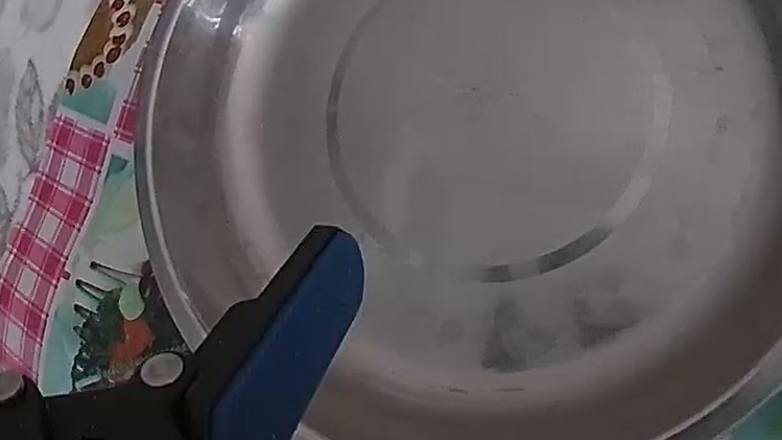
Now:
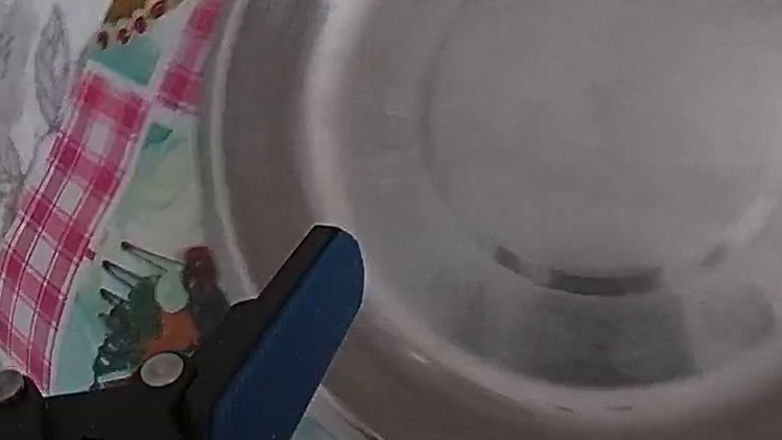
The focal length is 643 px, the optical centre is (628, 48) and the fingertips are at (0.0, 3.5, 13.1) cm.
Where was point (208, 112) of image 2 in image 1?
[144, 144]
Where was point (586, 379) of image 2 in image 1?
[476, 362]
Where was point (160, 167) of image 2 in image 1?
[119, 194]
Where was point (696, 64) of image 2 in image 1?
[571, 57]
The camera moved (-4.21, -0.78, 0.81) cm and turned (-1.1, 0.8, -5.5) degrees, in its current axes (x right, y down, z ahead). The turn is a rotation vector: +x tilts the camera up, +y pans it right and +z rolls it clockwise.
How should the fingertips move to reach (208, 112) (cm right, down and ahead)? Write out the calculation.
Same point in image 1: (144, 144)
Lens distortion: too large to triangulate
Depth by eye ≈ 15.0 cm
Right of the camera ≈ -11.7 cm
Down from the camera ≈ 1.8 cm
Offset = (right, down, depth) - fingertips = (-11.7, 1.8, 15.0) - (0.0, 3.5, 13.1) = (-11.7, -1.7, 1.9) cm
Between the fingers? no
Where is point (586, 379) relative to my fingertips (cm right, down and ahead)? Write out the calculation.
Same point in image 1: (476, 362)
Lens distortion: too large to triangulate
Depth by eye ≈ 15.8 cm
Right of the camera ≈ -1.2 cm
Down from the camera ≈ 9.0 cm
Offset = (right, down, depth) - fingertips = (-1.2, 9.0, 15.8) - (0.0, 3.5, 13.1) = (-1.2, 5.5, 2.7) cm
Between the fingers? no
